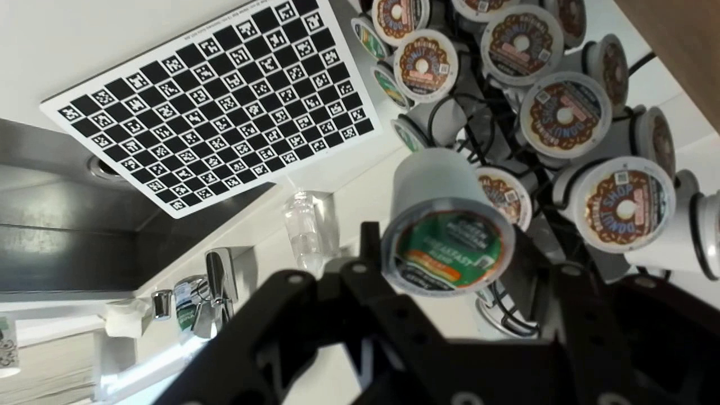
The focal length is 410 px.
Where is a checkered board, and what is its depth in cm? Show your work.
Position in the image: (219, 113)
Edge pixels: (105, 158), (348, 52)
Apparent size = sqrt((348 - 105)**2 + (158 - 52)**2) = 265 px
Physical size ~ 28.8 cm
Depth = focal length * physical size / apparent size = 410 * 28.8 / 265 = 44.6 cm
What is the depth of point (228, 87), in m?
0.419
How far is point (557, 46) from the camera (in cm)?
25.9
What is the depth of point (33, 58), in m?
0.359
